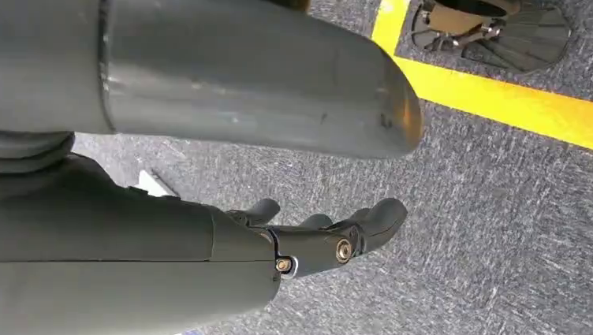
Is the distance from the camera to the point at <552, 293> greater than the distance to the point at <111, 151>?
No

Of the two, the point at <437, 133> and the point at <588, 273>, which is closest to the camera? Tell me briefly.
Should be the point at <588, 273>.

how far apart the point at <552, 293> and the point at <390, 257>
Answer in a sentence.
It comes to 261 mm.

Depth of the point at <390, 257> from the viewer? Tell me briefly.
Depth: 650 mm.

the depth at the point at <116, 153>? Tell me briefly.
About 1531 mm from the camera.

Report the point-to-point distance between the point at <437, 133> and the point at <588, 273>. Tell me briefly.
Close to 297 mm.

